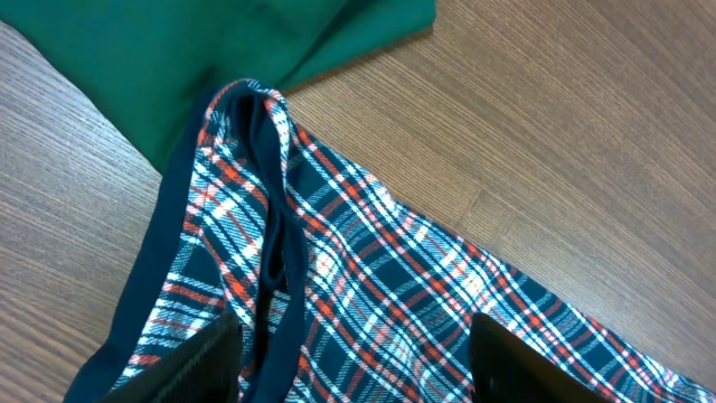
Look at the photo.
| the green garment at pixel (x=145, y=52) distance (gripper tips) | 6.9 in. |
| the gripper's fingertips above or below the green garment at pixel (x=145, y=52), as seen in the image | Below. |
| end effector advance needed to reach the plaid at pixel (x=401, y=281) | 5.4 in. |
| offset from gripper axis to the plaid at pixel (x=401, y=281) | 1.2 in right / 3.7 in down. |
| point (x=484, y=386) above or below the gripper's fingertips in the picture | Below. |
